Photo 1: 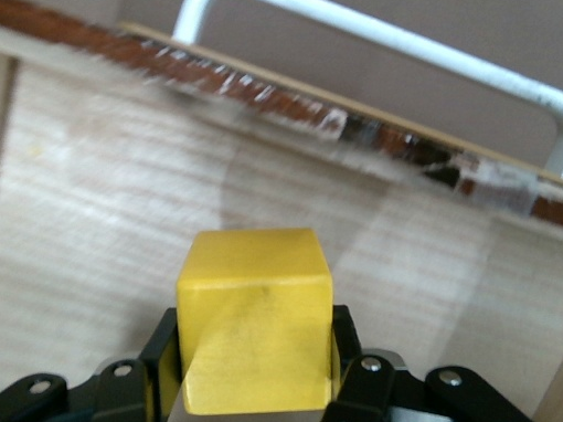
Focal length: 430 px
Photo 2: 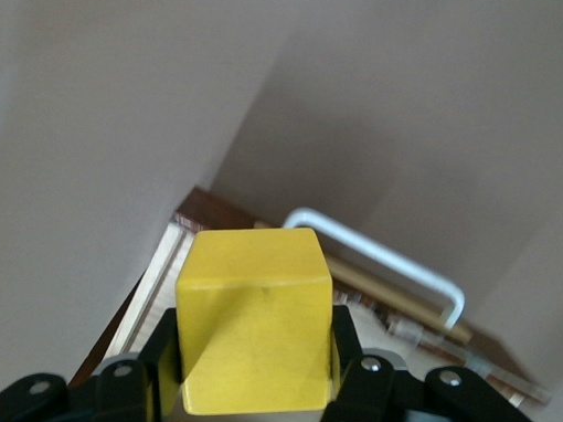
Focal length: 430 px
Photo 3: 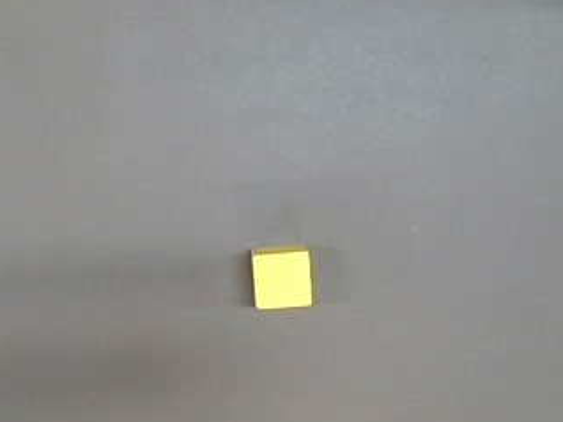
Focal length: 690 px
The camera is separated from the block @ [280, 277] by 0.602 m.
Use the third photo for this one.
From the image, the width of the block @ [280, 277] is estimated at 0.054 m.
